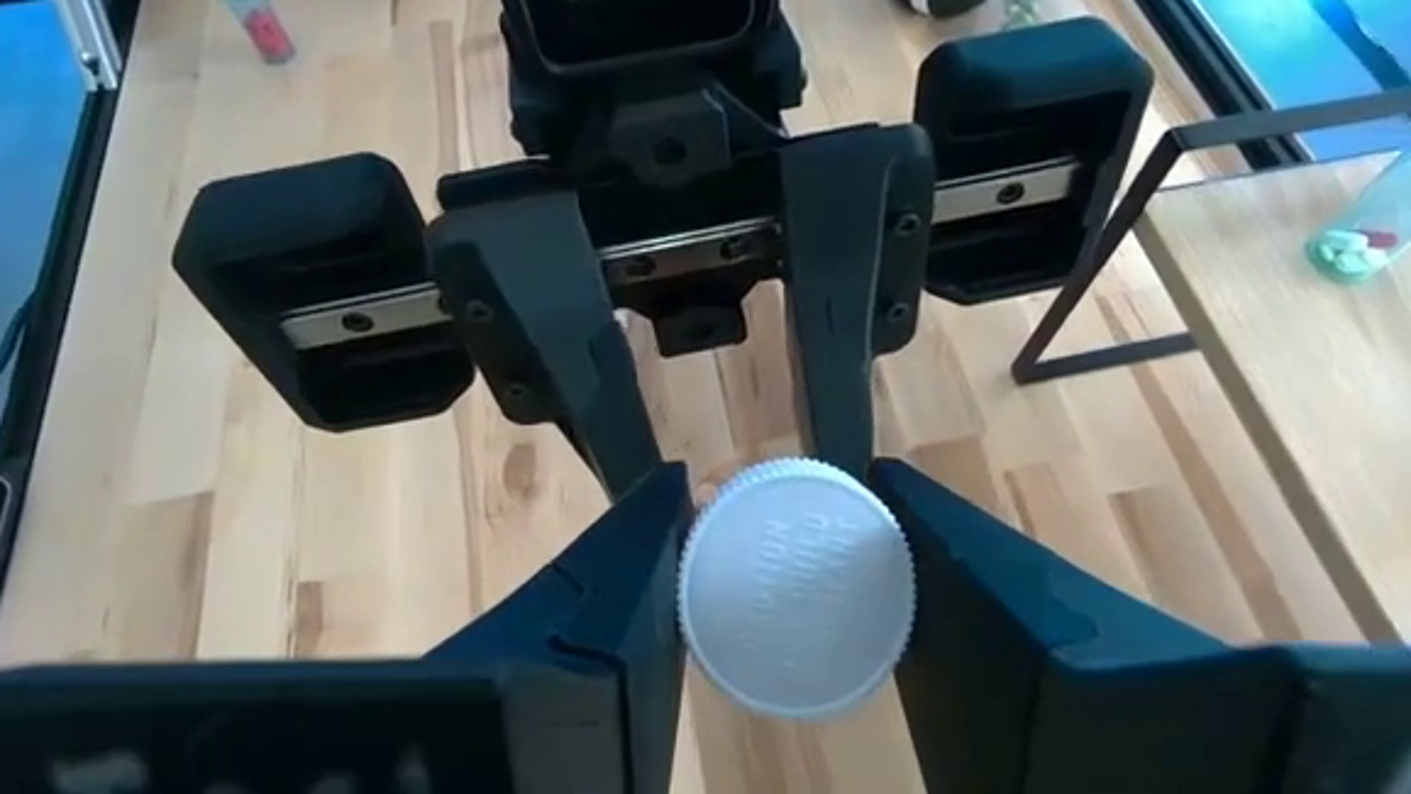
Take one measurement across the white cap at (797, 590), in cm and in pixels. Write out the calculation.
True span ≈ 2.7 cm
Edges: (797, 460), (797, 717)
Apparent span = 717 − 460 = 257 px
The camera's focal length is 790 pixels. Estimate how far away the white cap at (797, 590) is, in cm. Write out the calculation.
Distance = focal length × true span / apparent span = 790 × 2.7 / 257 = 8.3 cm
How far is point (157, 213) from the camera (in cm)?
48.9
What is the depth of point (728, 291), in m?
0.18
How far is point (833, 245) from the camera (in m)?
0.15
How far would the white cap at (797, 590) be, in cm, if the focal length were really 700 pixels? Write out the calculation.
Distance = focal length × true span / apparent span = 700 × 2.7 / 257 = 7.4 cm
